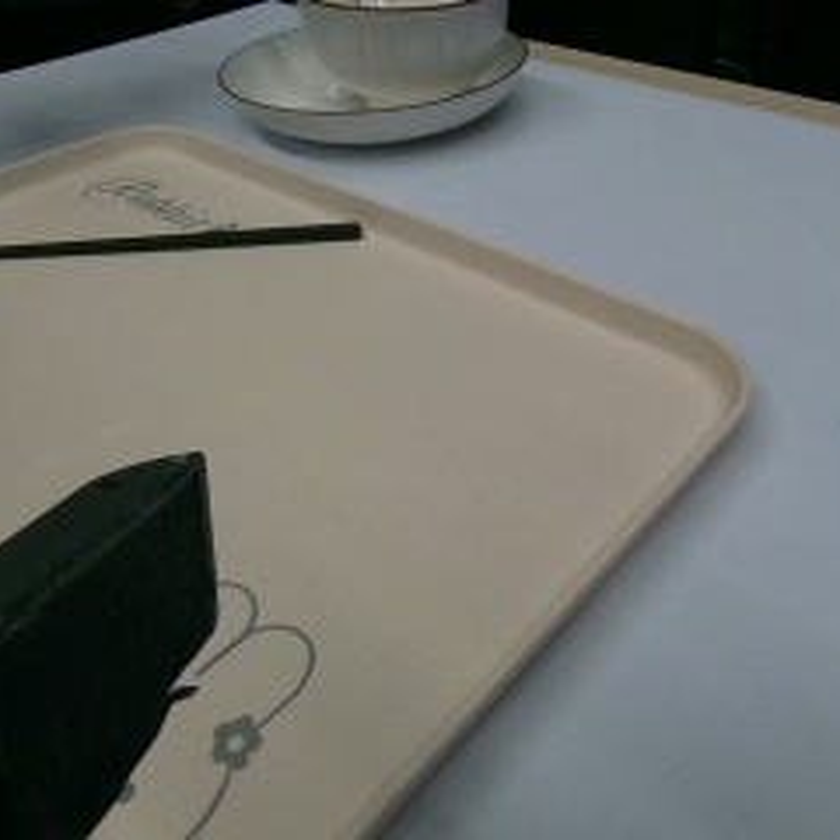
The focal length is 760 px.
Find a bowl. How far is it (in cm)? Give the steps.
Position in the image: (407, 50)
Opposite edges: (313, 52), (498, 52)
Size in the image = 498 - 313 = 185 px
True size ≈ 10.3 cm
Distance = focal length · true size / size in the image = 760 · 10.3 / 185 = 42.3 cm
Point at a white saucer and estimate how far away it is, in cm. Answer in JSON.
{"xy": [278, 82], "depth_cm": 45.5}
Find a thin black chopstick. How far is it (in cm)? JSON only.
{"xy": [341, 232], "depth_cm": 33.3}
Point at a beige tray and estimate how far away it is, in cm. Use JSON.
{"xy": [453, 414], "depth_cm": 24.9}
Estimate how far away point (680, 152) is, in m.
0.397
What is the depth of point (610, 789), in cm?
16.3
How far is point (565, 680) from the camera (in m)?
0.182
